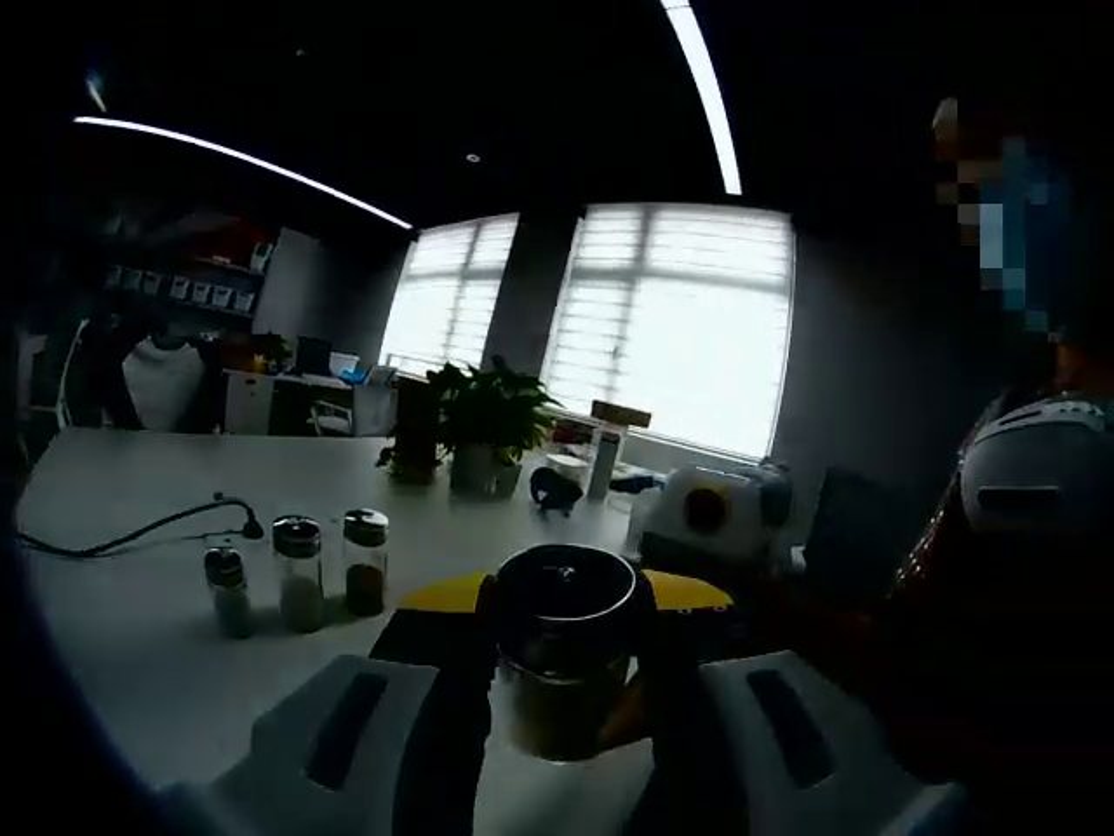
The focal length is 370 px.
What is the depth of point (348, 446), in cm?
103.0
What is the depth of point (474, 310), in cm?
326.1
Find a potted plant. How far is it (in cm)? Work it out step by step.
Location: (493, 418)
Endpoints: (439, 437), (552, 417)
Span in pixels = √((552 − 439)² + (437 − 417)²) = 115 px
Actual span ≈ 31.9 cm
Distance = focal length × actual span / span in pixels = 370 × 31.9 / 115 = 102.6 cm
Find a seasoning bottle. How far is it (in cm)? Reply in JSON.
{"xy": [366, 526], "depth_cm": 34.1}
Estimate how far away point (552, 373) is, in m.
2.836
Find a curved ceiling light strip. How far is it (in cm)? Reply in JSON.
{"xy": [718, 117], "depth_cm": 122.6}
